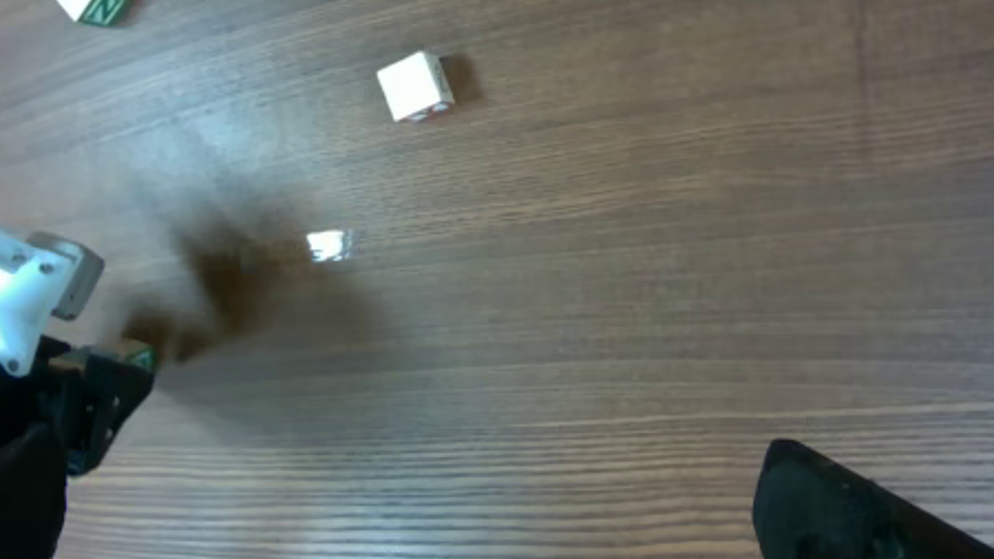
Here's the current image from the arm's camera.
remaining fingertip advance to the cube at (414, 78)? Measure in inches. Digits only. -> 12.8
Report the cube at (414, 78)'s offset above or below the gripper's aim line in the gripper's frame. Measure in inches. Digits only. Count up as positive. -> -1.1
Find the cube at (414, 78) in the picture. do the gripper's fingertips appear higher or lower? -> Lower
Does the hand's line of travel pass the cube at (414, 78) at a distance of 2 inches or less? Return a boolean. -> True
